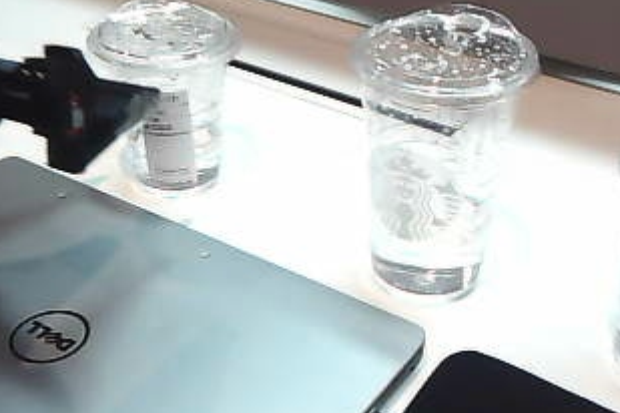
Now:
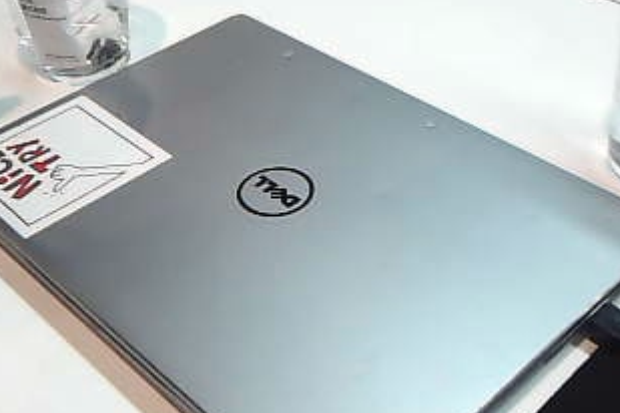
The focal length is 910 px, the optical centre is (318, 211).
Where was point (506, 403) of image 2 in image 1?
out of view
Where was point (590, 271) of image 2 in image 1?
[356, 384]
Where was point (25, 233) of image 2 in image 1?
out of view
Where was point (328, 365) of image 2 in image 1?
out of view
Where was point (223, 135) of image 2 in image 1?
out of view
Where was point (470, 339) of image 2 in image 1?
out of view
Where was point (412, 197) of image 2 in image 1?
[188, 328]
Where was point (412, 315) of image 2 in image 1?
out of view
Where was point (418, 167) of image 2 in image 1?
[193, 297]
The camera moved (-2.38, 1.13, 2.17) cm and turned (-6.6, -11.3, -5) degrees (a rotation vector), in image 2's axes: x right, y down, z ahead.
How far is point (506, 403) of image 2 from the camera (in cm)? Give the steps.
In image 1: out of view, so can't triangulate
Depth by eye ≈ 38.6 cm
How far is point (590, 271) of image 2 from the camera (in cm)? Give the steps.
In image 1: (356, 384)
Lens distortion: small
Without the rotation = (356, 384) rotated by (6.6, 11.3, 5) degrees = (527, 291)
Disparity in x = 527 - 590 = -63 px
Pixels from centre = 527 - 318 = 209 px
Depth = (focal length * move right - pixels from centre * move ahead) / disparity = (910 * (-2.38) - 209 * 2.17) / (-63) = (-2165.8 - 453.53) / (-63) = -2619.33 / (-63) = 41.6 cm
